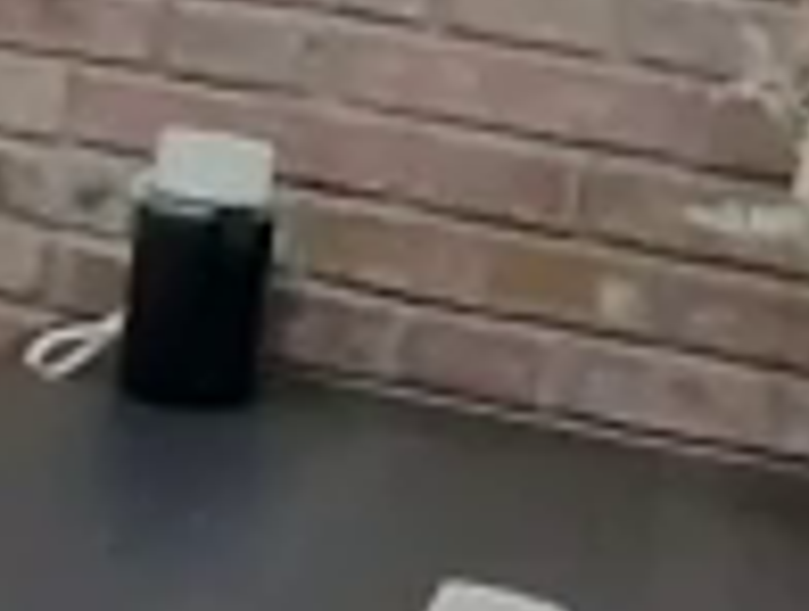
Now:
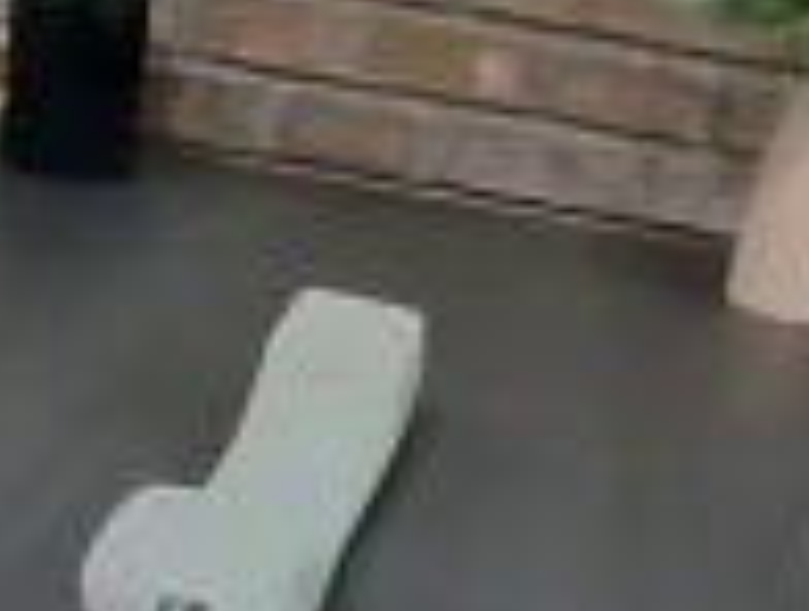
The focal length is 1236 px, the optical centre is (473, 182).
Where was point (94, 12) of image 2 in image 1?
[220, 243]
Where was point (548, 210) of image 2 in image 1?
[678, 441]
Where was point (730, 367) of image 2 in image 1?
out of view
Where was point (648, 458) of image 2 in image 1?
out of view
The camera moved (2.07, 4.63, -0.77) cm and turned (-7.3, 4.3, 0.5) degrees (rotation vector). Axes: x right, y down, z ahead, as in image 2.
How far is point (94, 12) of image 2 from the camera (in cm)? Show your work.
In image 1: (220, 243)
Lens distortion: too large to triangulate
Depth: about 68.6 cm
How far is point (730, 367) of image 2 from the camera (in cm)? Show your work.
In image 1: out of view, so can't triangulate
Depth: about 58.3 cm
